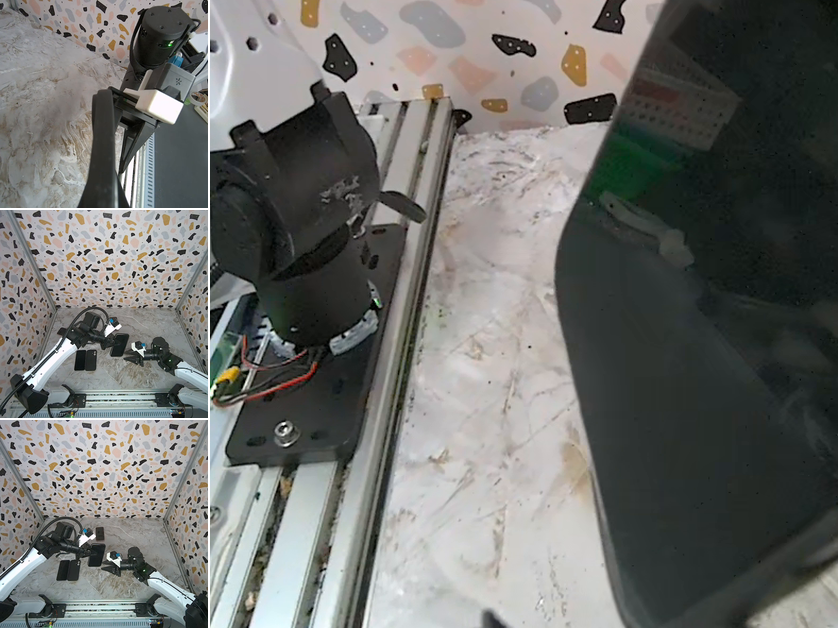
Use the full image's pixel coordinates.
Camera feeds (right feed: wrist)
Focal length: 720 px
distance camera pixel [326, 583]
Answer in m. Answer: ~0.368m
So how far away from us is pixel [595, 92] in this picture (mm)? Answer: ~714mm
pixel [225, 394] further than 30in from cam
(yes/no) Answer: no
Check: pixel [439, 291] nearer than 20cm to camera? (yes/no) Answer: no
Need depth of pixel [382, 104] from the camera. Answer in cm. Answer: ~72.8cm
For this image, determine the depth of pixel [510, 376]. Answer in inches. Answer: ~17.5in
